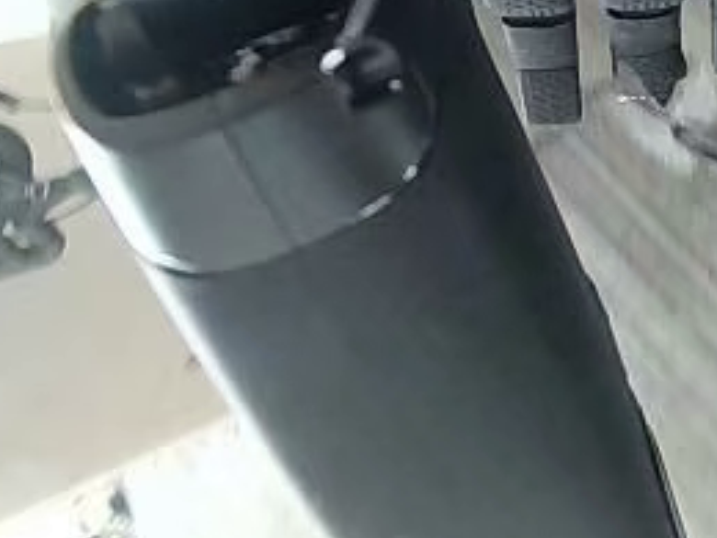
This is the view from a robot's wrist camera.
What is the depth value of the spot at pixel column 288, row 108? -> Roughly 6.2 centimetres.
Report the point-to-point distance between the spot at pixel column 555, row 412 and the spot at pixel column 478, row 426. -> Roughly 0.8 centimetres.
How far into the scene is the spot at pixel column 439, row 62, counting from the camera? -> Roughly 6.5 centimetres.
Estimate how far from the lens the spot at pixel column 563, row 459 is. -> Roughly 8.1 centimetres.
The spot at pixel column 442, row 271: less than 4 centimetres from camera? (Y/N) -> N.
